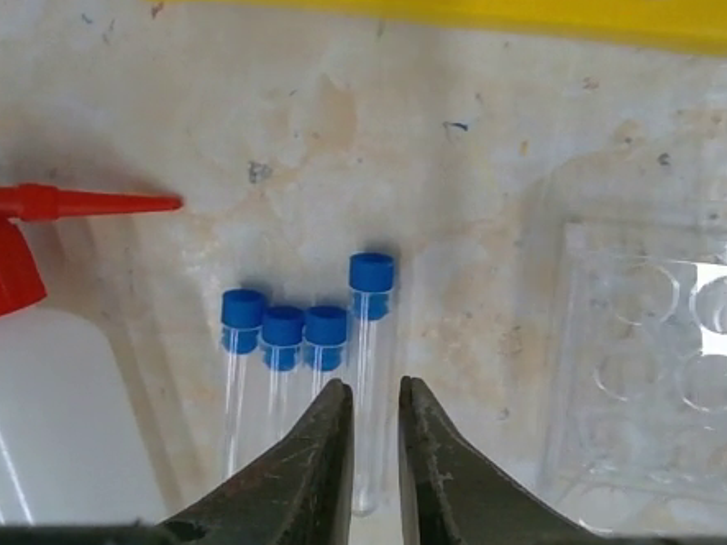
Hey, which is nearer the camera, the point at x=601, y=361 or the point at x=261, y=409? Use a full sentence. -> Looking at the point at x=601, y=361 and the point at x=261, y=409, what sits nearer the lens is the point at x=601, y=361.
Determine whether the point at x=130, y=327 or the point at x=608, y=317 is closer to the camera. Use a full sentence. -> Of the point at x=130, y=327 and the point at x=608, y=317, the lower depth value goes to the point at x=608, y=317.
please estimate depth for the white squeeze bottle at x=20, y=389
Use a full sentence. -> The white squeeze bottle at x=20, y=389 appears at a camera distance of 192 mm.
Give the depth of the point at x=35, y=429 relative to the camera. Use a full sentence. -> The picture puts the point at x=35, y=429 at a depth of 193 mm.
300 mm — is the point at x=166, y=127 closer than that to the camera? -> yes
How far is the point at x=420, y=199 from me, looking through this camera? Use a full sentence. -> The range from the camera to the point at x=420, y=199 is 197 mm.
How far is it from the point at x=608, y=317 over to the white squeeze bottle at x=20, y=389? Use a full sentence. -> Going straight from the point at x=608, y=317 to the white squeeze bottle at x=20, y=389 covers 160 mm.
dist the point at x=166, y=127 to the point at x=261, y=409? Use a full sentence. -> As the crow flies, the point at x=166, y=127 to the point at x=261, y=409 is 91 mm.
